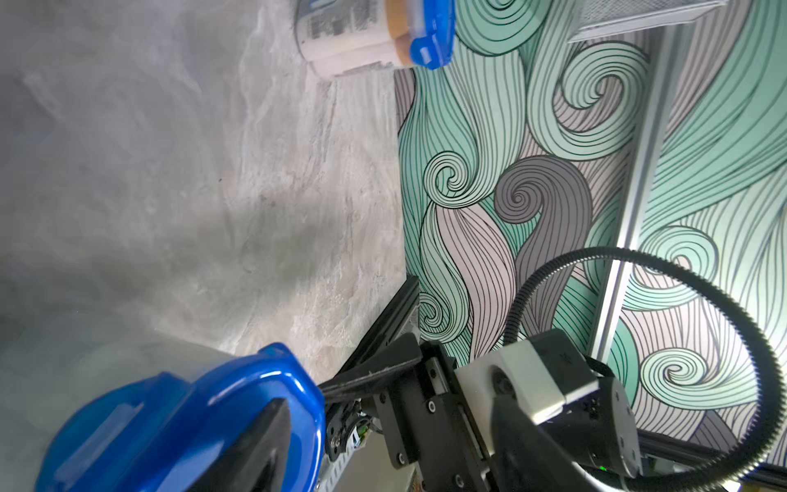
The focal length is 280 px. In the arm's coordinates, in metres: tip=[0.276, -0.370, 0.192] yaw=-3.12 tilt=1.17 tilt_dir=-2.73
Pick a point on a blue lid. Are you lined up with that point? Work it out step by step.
Blue lid: pixel (430, 48)
Going straight down, the gripper lands at: (303, 381)
Error right in the image ≈ 0.168 m
Error up in the image ≈ 0.198 m
Image right, in the arm's axes = (cos(yaw), sin(yaw)) = (cos(-3.12), sin(-3.12)) = (-1.000, -0.022)
Image up, in the arm's axes = (-sin(yaw), cos(yaw)) = (0.022, -1.000)
Move = error right × image right + error up × image up = 0.168 × (-1.000, -0.022) + 0.198 × (0.022, -1.000) = (-0.164, -0.202) m
Goal = tip + move = (0.276, -0.370) + (-0.164, -0.202) = (0.112, -0.572) m
Distance to move = √((-0.164)² + (-0.202)²) = 0.260 m
Lined up (within 0.02 m)? 0.260 ≥ 0.02, so no
